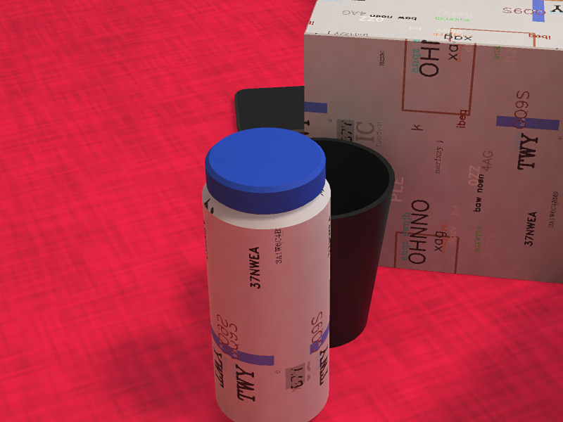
Input: Given 84 centimetres, is the jar at (x=268, y=274) nearer the camera than that?
Output: yes
Input: From the camera's point of view, which is nearer: the point at (x=445, y=82) or the point at (x=191, y=107)?
Output: point at (x=445, y=82)
Input: I need the actual distance from the point at (x=254, y=262) to the jar at (x=268, y=274), not the on-screen one. (in centimeters)
Output: 0.9
Input: Could you check which is nearer to the camera, the point at (x=169, y=250) or the point at (x=299, y=1)?
Output: point at (x=169, y=250)
